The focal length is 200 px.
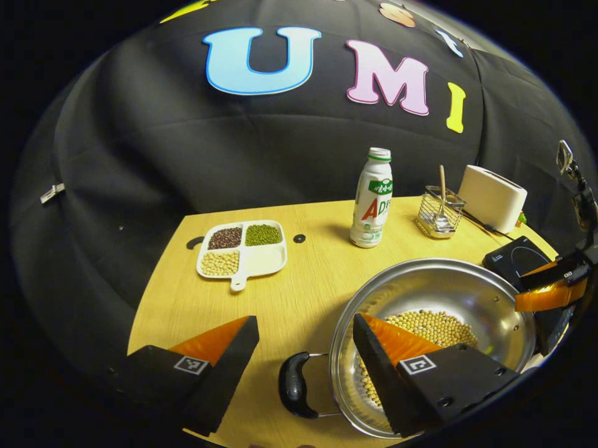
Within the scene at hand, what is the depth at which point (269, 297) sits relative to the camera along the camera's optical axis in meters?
0.273

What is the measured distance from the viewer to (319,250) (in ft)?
1.217

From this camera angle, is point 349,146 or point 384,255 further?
point 349,146

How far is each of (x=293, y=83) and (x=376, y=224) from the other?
426 mm

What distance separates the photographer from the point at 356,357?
157mm

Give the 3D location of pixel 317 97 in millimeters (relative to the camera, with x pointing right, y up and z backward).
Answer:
(45, 370, -413)

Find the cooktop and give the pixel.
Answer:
(518, 257)

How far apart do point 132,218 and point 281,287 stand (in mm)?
466

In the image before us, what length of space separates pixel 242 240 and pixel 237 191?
18.9cm

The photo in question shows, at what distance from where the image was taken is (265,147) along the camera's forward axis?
0.454m

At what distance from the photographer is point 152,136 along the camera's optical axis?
1.103 ft

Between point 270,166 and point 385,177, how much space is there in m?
0.294

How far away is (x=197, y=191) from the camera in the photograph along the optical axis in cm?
46.0

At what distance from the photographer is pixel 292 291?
0.284m

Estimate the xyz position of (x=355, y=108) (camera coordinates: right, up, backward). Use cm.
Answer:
(15.8, 37.0, -45.5)

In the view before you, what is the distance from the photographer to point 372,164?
0.300 metres

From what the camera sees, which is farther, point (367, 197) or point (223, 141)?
point (223, 141)

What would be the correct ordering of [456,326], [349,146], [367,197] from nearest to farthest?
[456,326]
[367,197]
[349,146]
